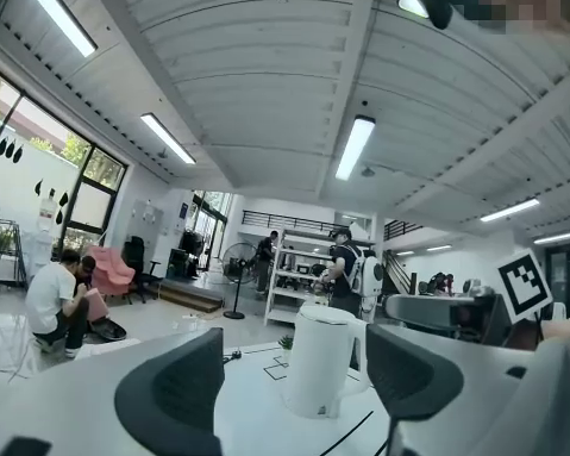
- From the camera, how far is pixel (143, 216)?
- About 126.2 inches.
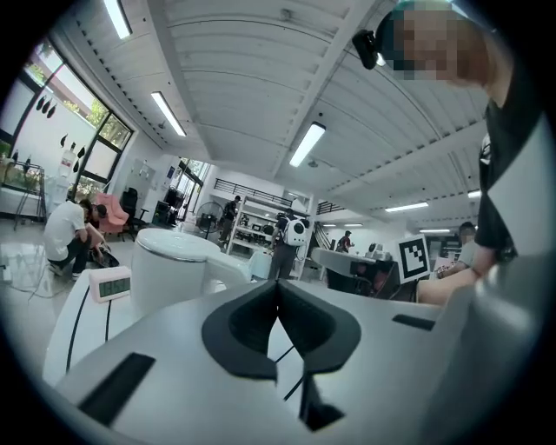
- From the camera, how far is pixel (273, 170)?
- About 137.3 inches.
